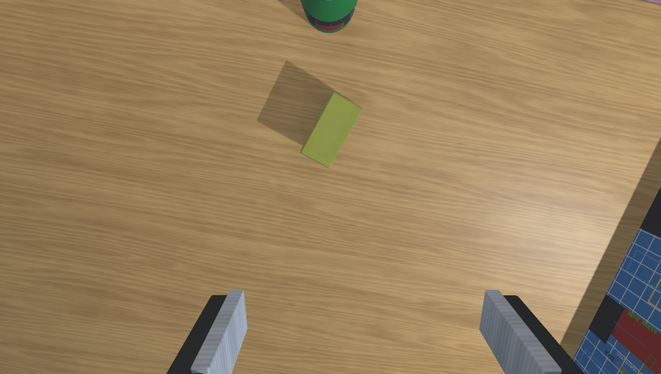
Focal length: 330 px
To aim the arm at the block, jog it 13 mm left and 34 mm up.
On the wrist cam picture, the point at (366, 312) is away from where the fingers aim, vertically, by 200 mm down.
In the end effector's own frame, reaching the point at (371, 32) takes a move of 26 mm right, 122 mm up and 254 mm forward.
